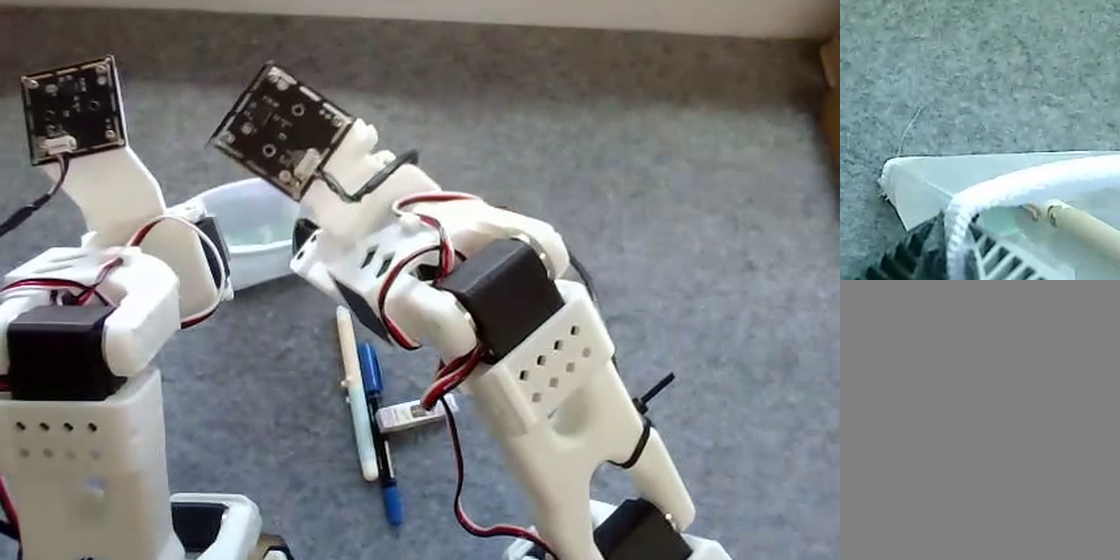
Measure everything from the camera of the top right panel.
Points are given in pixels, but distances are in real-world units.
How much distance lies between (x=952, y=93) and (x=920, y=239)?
26.1cm

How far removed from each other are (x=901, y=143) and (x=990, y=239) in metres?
0.24

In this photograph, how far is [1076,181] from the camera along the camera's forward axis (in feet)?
0.44

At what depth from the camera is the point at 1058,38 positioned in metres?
0.41

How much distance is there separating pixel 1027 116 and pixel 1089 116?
42 millimetres

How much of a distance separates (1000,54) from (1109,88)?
0.08 metres

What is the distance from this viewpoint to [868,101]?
14.30 inches

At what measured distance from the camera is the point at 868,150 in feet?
1.15

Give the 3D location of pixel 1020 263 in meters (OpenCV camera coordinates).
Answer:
(0.008, 0.024, 0.111)

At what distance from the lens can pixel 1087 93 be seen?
0.39 metres

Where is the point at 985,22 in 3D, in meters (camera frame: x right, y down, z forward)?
(0.004, -0.081, 0.402)

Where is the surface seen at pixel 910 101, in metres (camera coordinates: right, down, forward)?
(-0.044, -0.024, 0.368)

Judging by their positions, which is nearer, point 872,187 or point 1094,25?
point 872,187

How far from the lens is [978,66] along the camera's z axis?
387 millimetres

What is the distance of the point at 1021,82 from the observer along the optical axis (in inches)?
15.26

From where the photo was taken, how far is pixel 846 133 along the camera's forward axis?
0.35 m

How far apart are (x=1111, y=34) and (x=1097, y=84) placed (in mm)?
44

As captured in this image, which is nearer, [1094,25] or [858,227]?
[858,227]

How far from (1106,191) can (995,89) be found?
0.25 m

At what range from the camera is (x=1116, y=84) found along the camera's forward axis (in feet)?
1.31
